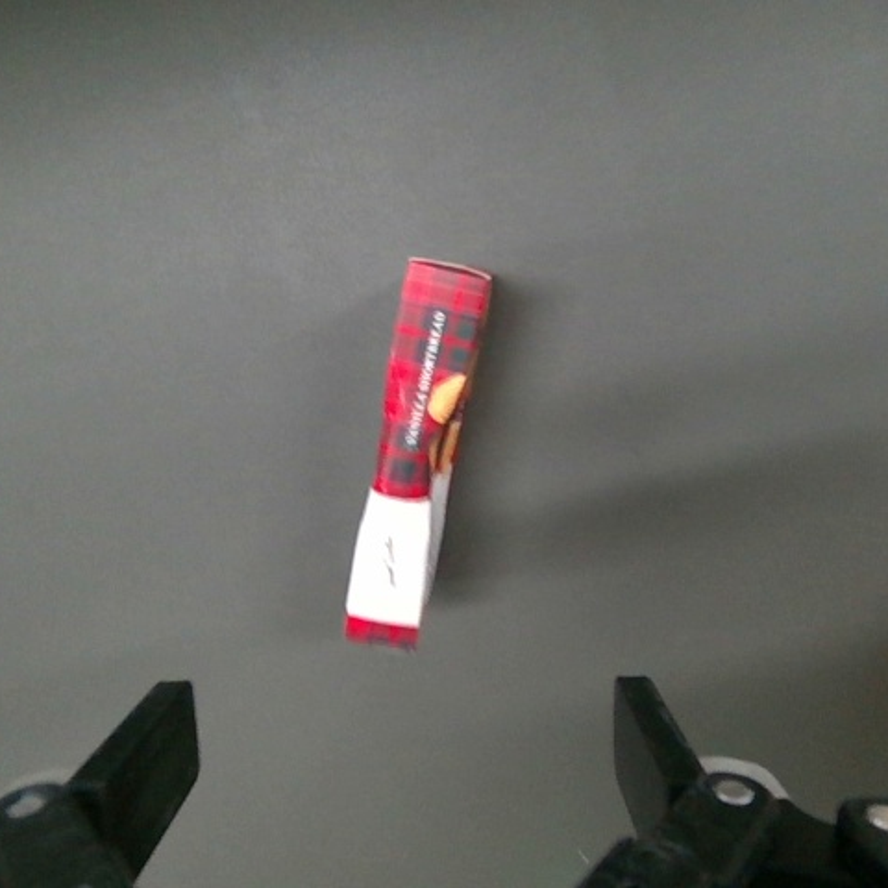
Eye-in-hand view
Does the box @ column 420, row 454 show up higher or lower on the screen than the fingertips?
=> The box @ column 420, row 454 is higher in the picture.
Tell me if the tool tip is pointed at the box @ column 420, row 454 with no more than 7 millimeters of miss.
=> no
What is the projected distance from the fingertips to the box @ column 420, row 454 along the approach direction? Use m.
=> Something like 0.209 meters.
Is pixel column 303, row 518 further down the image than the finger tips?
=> No.
